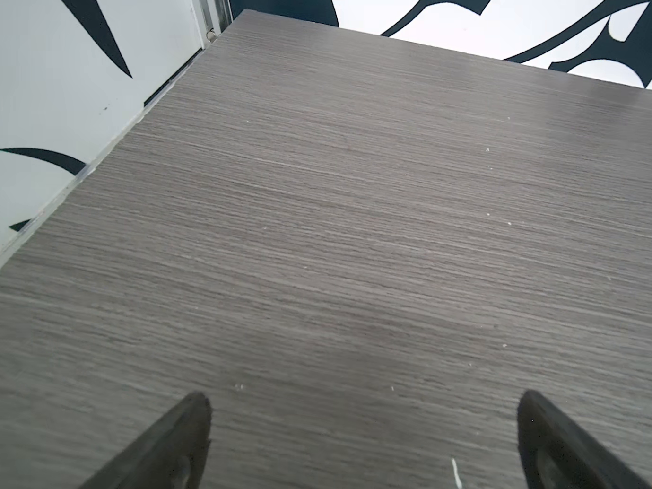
Estimate the camera's range to the spot at 449,255. I need it in cm. Digits only. -> 19.2
What's the distance to the spot at 284,250 from the camera position, in cm? Digits only. -> 19.6
Need depth of the spot at 448,454 from the camera. I need it in cm. Digits only. -> 13.5
How far does the spot at 521,19 lie from the point of view of this shot, in cm? Digits only. -> 33.4
How much distance lies between the spot at 504,283 and the spot at 521,19, point to point, in cm? Digits only. -> 32.9
Give the depth of the spot at 285,378 relative to the camera. I need it in cm. Digits only. -> 15.4
